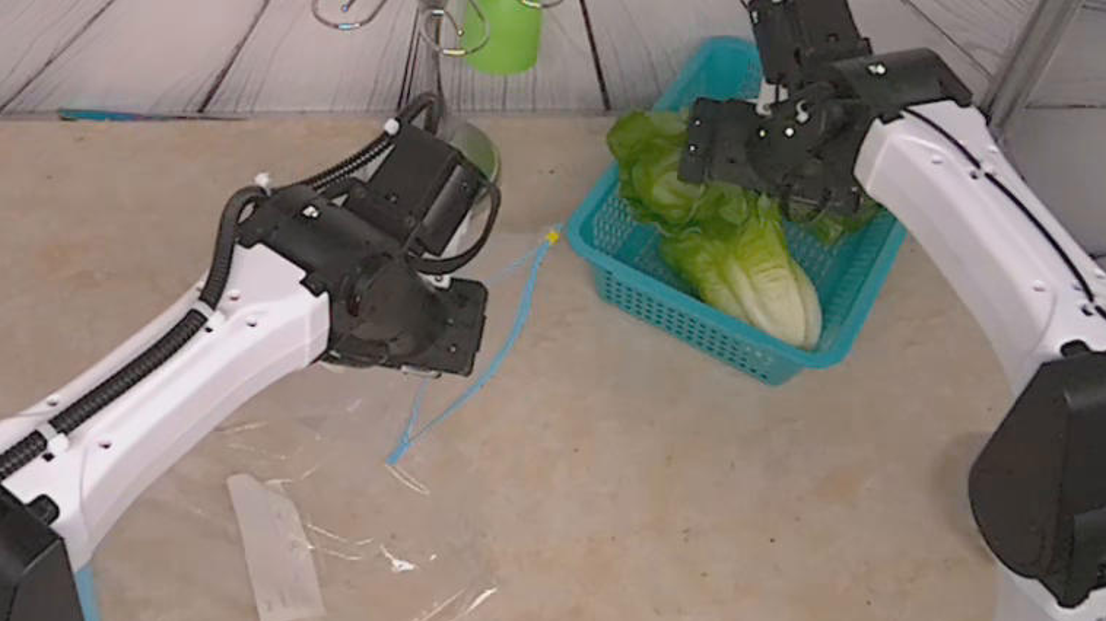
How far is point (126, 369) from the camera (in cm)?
50.8
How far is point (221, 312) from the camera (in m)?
0.540
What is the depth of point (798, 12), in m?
0.725
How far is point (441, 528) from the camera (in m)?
0.926
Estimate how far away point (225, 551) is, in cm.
90.8
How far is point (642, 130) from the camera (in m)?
1.026
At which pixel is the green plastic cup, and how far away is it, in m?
(502, 12), 1.083 m
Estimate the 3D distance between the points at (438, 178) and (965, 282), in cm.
29.2
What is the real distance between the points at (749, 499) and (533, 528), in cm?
18.7
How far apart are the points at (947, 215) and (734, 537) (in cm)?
42.7
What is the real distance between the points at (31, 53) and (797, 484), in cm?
89.3
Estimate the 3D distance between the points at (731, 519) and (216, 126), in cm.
68.6
